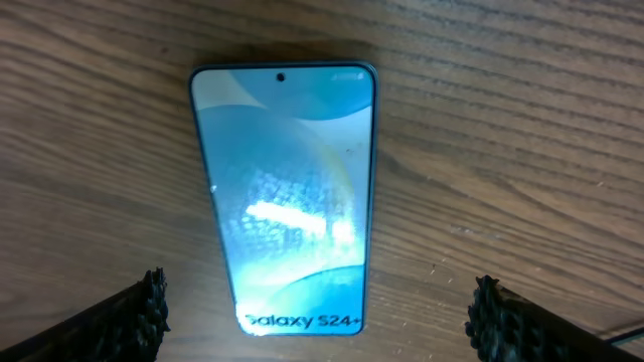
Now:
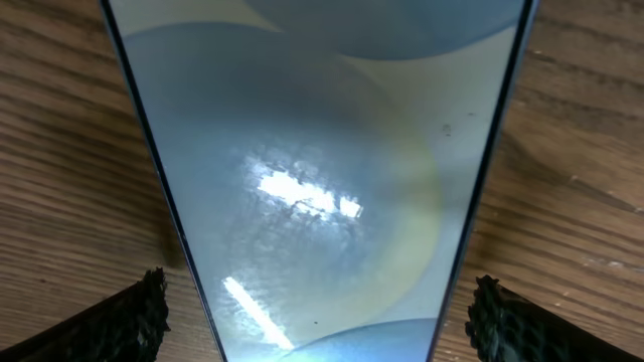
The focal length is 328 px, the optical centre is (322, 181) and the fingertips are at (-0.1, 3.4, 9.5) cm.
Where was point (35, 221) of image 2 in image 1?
[131, 205]
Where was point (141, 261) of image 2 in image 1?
[188, 231]
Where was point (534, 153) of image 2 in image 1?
[404, 164]
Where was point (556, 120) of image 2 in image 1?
[411, 146]
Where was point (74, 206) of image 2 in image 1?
[154, 196]
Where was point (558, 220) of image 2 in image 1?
[428, 203]
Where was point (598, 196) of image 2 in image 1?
[445, 188]
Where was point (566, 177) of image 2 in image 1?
[424, 177]
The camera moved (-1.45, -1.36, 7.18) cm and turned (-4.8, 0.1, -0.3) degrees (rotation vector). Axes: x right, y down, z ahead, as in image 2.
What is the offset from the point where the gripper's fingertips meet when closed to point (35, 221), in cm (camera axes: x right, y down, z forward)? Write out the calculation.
Same point in image 1: (131, 205)
Lens distortion: small
Without the rotation = (131, 205) rotated by (4.8, -0.1, 0.3) degrees = (131, 176)
Disparity in x = 131 - 35 = 96 px
Pixels from centre = 131 - 322 = -191 px
Depth = (focal length × move right - pixels from centre × move ahead) / disparity = (328 × (-1.45) - (-191) × 7.18) / 96 = (-475.6 - (-1371.38)) / 96 = 895.78 / 96 = 9.3 cm
Right of the camera ≈ -8.3 cm
Down from the camera ≈ 1.2 cm
From the fingertips = (right, down, depth) - fingertips = (-8.3, 1.2, 9.3) - (-0.1, 3.4, 9.5) = (-8.2, -2.2, -0.2) cm
Between the fingers? no
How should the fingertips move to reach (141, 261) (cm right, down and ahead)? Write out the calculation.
Same point in image 1: (188, 231)
Lens distortion: small
Without the rotation = (188, 231) rotated by (4.8, -0.1, 0.3) degrees = (188, 203)
Disparity in y = 203 - 261 = -58 px
Pixels from centre = 203 - 181 = 22 px
Depth = (focal length × move down - pixels from centre × move ahead) / disparity = (328 × (-1.36) - 22 × 7.18) / (-58) = (-446.08 - 157.96) / (-58) = -604.04 / (-58) = 10.4 cm
Right of the camera = (x - centre x) × depth / focal length = (141 - 322) × 10.4 / 328 = -5.7 cm
Down from the camera = (y - centre y) × depth / focal length = (261 - 181) × 10.4 / 328 = 2.5 cm
From the fingertips = (right, down, depth) - fingertips = (-5.7, 2.5, 10.4) - (-0.1, 3.4, 9.5) = (-5.6, -0.9, 0.9) cm
Between the fingers? no
